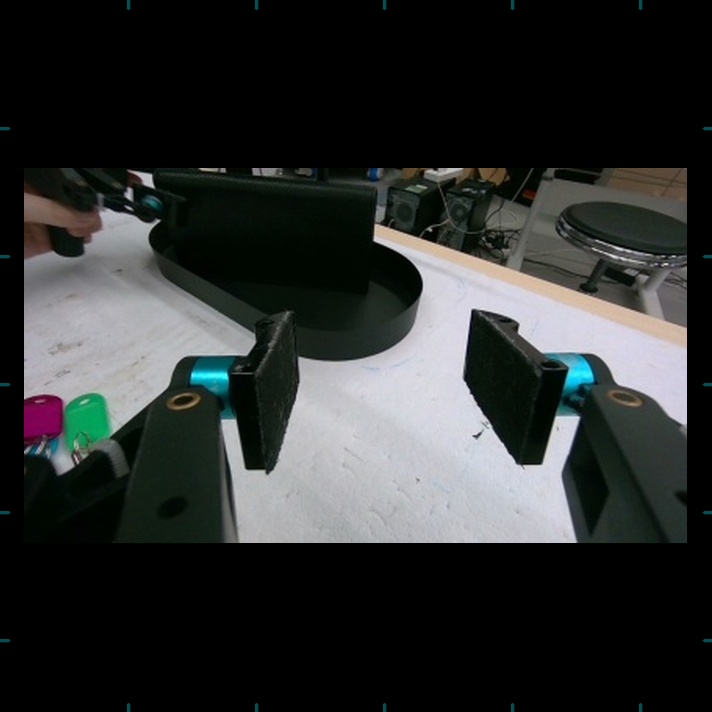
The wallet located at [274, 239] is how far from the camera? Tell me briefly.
The camera is 30.3 cm from the wallet located at [274, 239].

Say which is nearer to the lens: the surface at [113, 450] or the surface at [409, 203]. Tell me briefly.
The surface at [113, 450], I think.

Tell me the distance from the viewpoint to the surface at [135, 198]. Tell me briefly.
27.3 cm, roughly.

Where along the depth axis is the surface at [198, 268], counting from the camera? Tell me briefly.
Its depth is about 33.3 cm.

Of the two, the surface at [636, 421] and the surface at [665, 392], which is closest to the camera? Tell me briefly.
Going with the surface at [636, 421].

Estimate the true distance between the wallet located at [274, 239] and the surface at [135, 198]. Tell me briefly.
~11.3 cm

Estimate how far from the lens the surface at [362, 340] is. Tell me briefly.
Looks like 25.1 cm.

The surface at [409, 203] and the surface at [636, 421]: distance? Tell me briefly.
My estimate is 158.3 cm.

